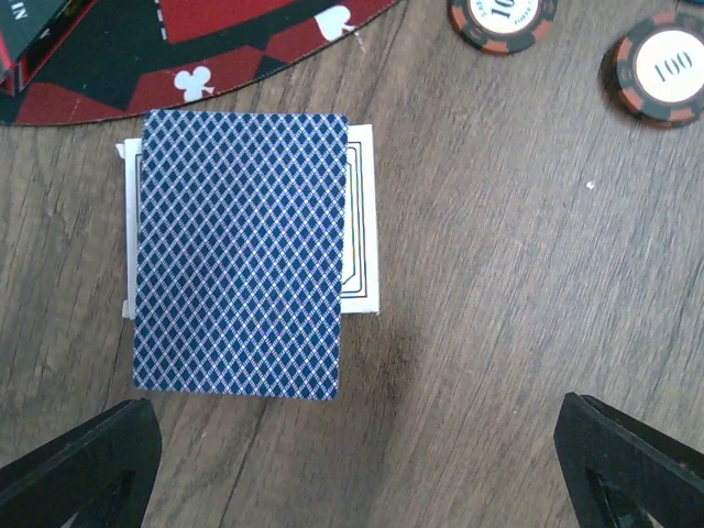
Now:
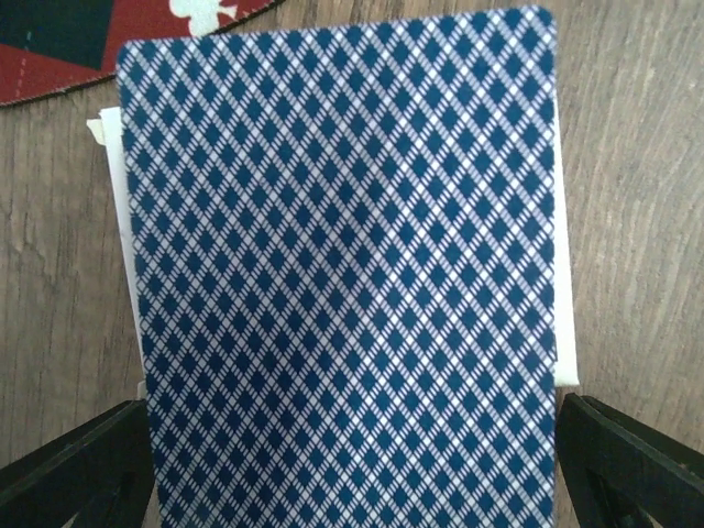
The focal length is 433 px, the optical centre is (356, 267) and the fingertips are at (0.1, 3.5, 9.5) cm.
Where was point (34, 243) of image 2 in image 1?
[61, 212]
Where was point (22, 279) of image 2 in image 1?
[48, 234]
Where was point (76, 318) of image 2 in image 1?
[81, 263]
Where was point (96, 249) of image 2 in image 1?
[103, 219]
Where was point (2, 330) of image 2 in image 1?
[26, 267]
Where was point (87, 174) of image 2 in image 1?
[105, 172]
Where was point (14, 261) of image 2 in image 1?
[45, 222]
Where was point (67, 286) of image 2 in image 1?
[78, 241]
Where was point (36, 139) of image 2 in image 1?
[76, 147]
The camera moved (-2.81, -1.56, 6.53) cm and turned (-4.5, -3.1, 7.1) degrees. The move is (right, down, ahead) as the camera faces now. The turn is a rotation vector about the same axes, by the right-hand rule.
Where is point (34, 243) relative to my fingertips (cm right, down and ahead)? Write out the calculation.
Match in image 1: (61, 212)
Lens distortion: small
Corrected for the turn = (61, 212) rotated by (4.5, 3.1, -7.1) degrees = (85, 214)
Parallax in x = 85 - 34 = 51 px
Pixels from centre = 85 - 356 = -271 px
Depth = (focal length * move right - pixels from centre * move ahead) / parallax = (433 * (-2.81) - (-271) * 6.53) / 51 = (-1216.73 - (-1769.63)) / 51 = 552.9 / 51 = 10.8 cm
Right of the camera: about -8.2 cm
Down from the camera: about -0.6 cm
From the fingertips = (right, down, depth) - fingertips = (-8.2, -0.6, 10.8) - (0.1, 3.5, 9.5) = (-8.3, -4.1, 1.3) cm
Between the fingers? no
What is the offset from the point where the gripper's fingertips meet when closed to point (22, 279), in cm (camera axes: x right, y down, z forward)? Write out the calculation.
Match in image 1: (48, 234)
Lens distortion: small
Corrected for the turn = (48, 234) rotated by (4.5, 3.1, -7.1) degrees = (77, 237)
Parallax in x = 77 - 22 = 55 px
Pixels from centre = 77 - 356 = -279 px
Depth = (focal length * move right - pixels from centre * move ahead) / parallax = (433 * (-2.81) - (-279) * 6.53) / 55 = (-1216.73 - (-1821.87)) / 55 = 605.14 / 55 = 11.0 cm
Right of the camera = (x - centre x) * depth / focal length = (22 - 356) * 11.0 / 433 = -8.5 cm
Down from the camera = (y - centre y) * depth / focal length = (279 - 267) * 11.0 / 433 = 0.3 cm
From the fingertips = (right, down, depth) - fingertips = (-8.5, 0.3, 11.0) - (0.1, 3.5, 9.5) = (-8.6, -3.2, 1.5) cm
Between the fingers? no
